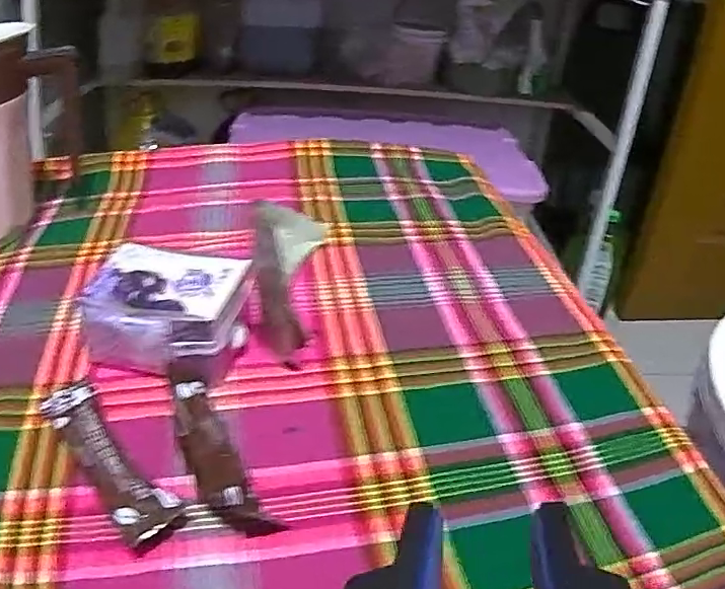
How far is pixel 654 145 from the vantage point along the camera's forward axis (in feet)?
3.772

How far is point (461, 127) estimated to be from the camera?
1.212m

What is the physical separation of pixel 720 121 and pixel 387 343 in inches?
40.03

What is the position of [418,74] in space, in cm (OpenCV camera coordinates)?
(9.7, -44.3, 119.9)

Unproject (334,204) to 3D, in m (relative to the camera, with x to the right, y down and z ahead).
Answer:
(-0.021, -0.063, 0.434)

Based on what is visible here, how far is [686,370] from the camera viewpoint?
1.130 meters

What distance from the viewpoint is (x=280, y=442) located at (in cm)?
24.8

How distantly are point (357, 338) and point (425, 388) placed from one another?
47 mm

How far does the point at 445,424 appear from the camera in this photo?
0.263 meters

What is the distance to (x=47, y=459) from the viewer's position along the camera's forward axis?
231 millimetres

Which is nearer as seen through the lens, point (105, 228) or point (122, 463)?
point (122, 463)

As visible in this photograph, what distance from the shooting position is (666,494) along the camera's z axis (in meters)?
0.229

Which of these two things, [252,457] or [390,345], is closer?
[252,457]

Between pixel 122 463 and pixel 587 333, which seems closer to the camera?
pixel 122 463

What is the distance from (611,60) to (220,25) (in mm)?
814

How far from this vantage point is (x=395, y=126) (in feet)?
3.857

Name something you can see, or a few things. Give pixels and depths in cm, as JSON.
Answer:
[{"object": "crumpled greenish wrapper", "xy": [286, 278], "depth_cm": 26.0}, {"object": "purple-and-white packet", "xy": [163, 309], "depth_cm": 26.4}]

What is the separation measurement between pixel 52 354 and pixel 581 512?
0.257m
